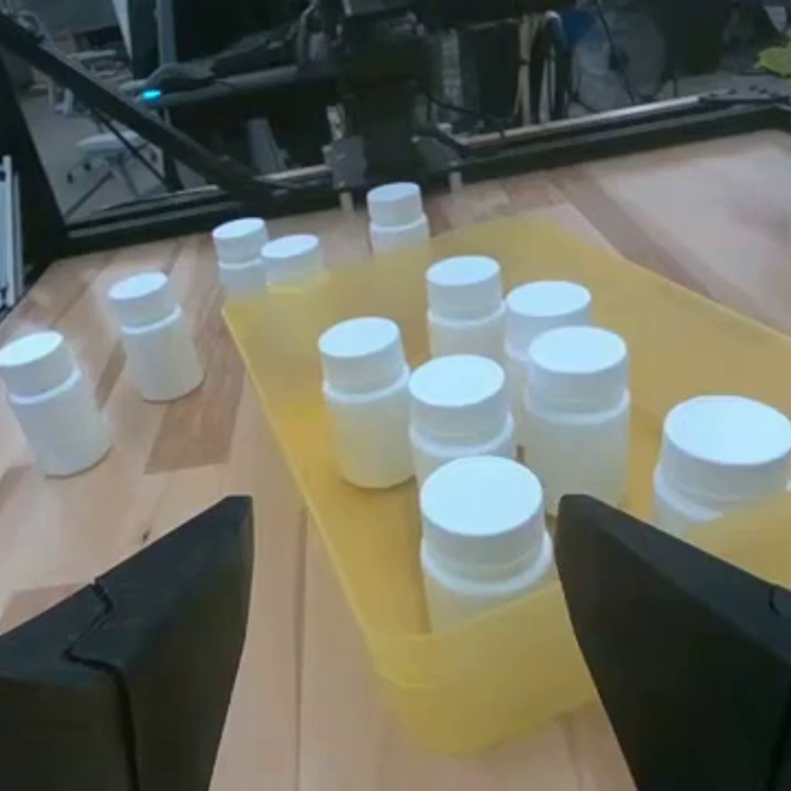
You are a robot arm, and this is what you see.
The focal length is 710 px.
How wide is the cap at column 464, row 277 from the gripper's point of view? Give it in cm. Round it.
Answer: To grasp the cap at column 464, row 277, the gripper must open about 3cm.
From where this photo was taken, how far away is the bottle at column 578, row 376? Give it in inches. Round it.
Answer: Along the camera's viewing axis, the bottle at column 578, row 376 is 10in out.
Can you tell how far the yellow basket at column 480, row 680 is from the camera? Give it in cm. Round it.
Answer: The estimated depth of the yellow basket at column 480, row 680 from the camera is 20cm.
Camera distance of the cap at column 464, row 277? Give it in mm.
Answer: The estimated depth of the cap at column 464, row 277 from the camera is 335mm.
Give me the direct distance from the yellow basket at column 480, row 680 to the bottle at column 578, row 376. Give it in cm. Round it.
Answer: The bottle at column 578, row 376 lies at a distance from the yellow basket at column 480, row 680 of about 11cm.
